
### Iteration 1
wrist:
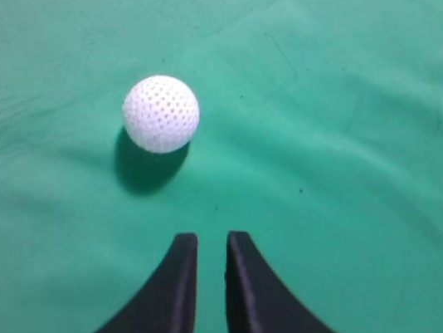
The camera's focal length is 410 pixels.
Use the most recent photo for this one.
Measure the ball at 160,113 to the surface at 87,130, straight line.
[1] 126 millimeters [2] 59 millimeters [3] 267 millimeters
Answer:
2

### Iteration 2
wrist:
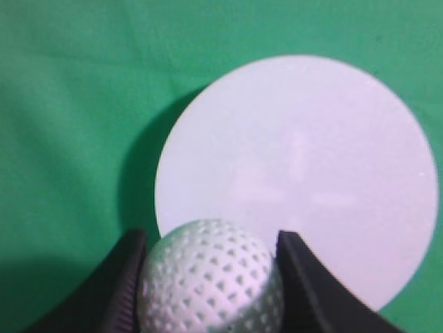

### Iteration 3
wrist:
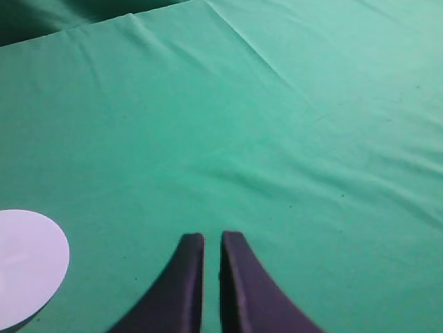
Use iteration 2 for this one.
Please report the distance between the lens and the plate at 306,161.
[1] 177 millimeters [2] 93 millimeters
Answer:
1
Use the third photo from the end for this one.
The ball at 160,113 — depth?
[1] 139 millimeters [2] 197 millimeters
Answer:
2
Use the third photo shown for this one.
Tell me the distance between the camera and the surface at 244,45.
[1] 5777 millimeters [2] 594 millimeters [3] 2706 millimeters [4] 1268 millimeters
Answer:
2
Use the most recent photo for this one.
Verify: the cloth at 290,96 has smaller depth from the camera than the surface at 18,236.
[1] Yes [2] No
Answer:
2
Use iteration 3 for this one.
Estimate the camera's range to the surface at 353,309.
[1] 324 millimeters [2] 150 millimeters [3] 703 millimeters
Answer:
1
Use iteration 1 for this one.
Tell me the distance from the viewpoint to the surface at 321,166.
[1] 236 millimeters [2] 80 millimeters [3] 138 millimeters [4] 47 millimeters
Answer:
1
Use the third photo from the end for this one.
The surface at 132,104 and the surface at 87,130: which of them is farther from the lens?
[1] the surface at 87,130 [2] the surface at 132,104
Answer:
1
